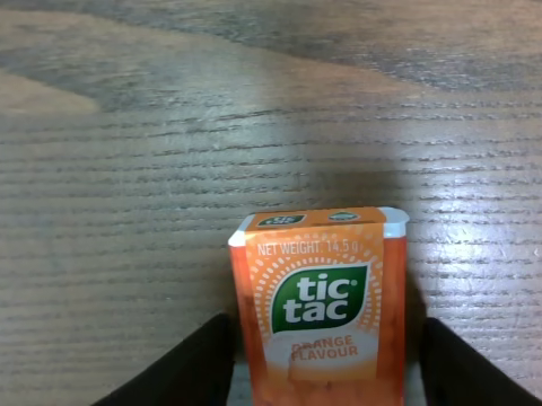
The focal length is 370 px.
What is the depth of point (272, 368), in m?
0.085
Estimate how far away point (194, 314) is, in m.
0.098
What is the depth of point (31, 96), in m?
0.086
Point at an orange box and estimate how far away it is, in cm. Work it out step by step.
Location: (318, 258)
Edge pixels: (239, 306), (403, 306)
Span in the image = 403 - 239 = 164 px
Real span ≈ 3.7 cm
Depth = focal length × real span / span in the image = 370 × 3.7 / 164 = 8.3 cm
